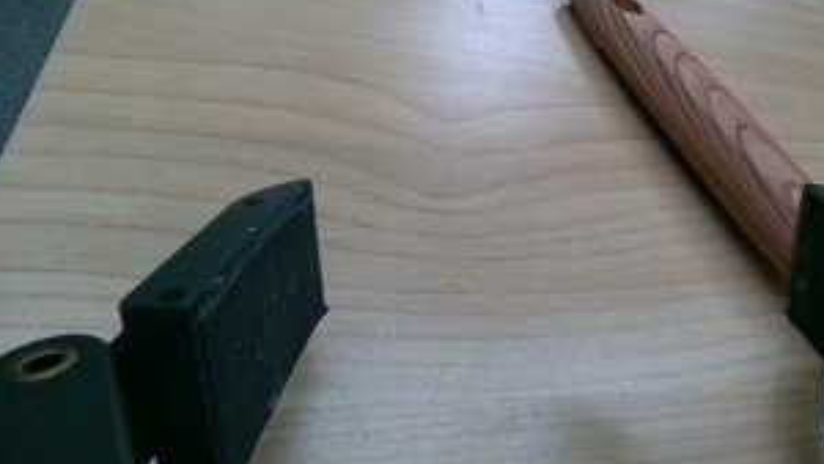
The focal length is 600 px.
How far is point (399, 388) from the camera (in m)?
0.110
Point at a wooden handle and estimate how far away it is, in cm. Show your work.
Pixel: (753, 179)
Endpoints: (668, 134), (723, 88)
Apparent span = sqrt((723 - 668)^2 + (134 - 88)^2) = 72 px
Real span: about 1.9 cm
Distance = focal length * real span / apparent span = 600 * 1.9 / 72 = 15.8 cm
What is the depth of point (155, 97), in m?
0.135
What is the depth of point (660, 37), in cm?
17.3
